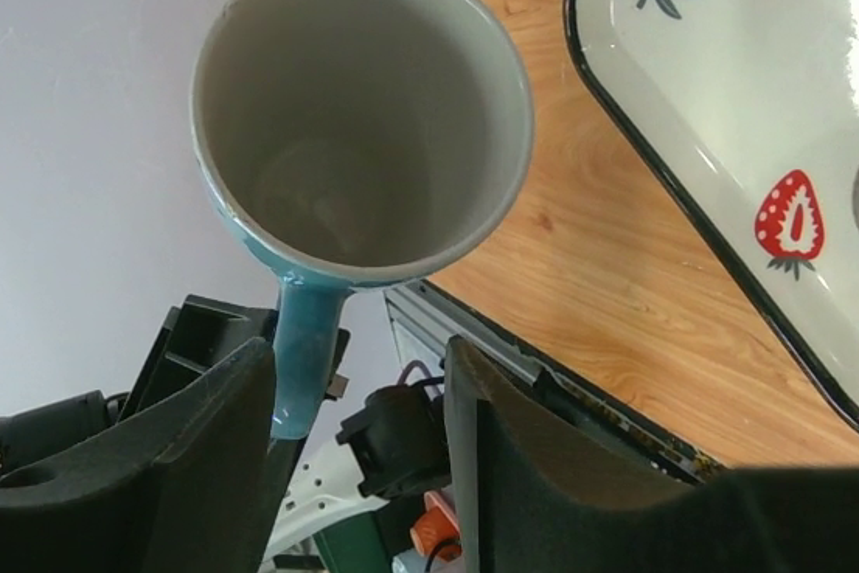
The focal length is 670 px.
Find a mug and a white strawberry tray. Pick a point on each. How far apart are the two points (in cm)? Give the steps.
Mug: at (361, 101), depth ≈ 20.1 cm
White strawberry tray: at (768, 11), depth ≈ 25.4 cm
Difference in the image plane ≈ 16.2 cm
Depth difference = 25.4 - 20.1 = 5.3 cm
Straight-line distance = √(difference in the image plane² + depth difference²) = √(16.2² + 5.3²) = 17.0 cm
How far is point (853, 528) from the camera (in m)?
0.032
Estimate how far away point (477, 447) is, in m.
0.092
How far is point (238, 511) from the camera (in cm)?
10.7
